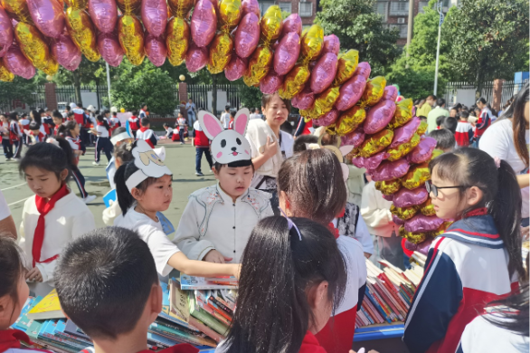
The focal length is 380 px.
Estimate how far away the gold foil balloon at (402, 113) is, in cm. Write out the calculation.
Endpoints: (406, 98), (396, 128)
Real size ≈ 20.2 cm
Apparent size = √((406 − 396)² + (128 − 98)²) = 32 px
Distance = focal length × real size / apparent size = 380 × 20.2 / 32 = 239.9 cm
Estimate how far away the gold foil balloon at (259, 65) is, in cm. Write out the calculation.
Endpoints: (265, 46), (251, 86)
Real size ≈ 26.0 cm
Apparent size = √((265 − 251)² + (86 − 46)²) = 42 px
Distance = focal length × real size / apparent size = 380 × 26.0 / 42 = 235.2 cm
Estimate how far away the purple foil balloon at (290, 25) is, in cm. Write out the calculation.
Endpoints: (297, 13), (297, 33)
Real size ≈ 12.4 cm
Apparent size = 33 − 13 = 20 px
Distance = focal length × real size / apparent size = 380 × 12.4 / 20 = 235.6 cm
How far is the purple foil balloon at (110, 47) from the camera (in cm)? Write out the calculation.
Endpoints: (102, 33), (116, 66)
Real size ≈ 20.5 cm
Apparent size = √((116 − 102)² + (66 − 33)²) = 36 px
Distance = focal length × real size / apparent size = 380 × 20.5 / 36 = 216.4 cm
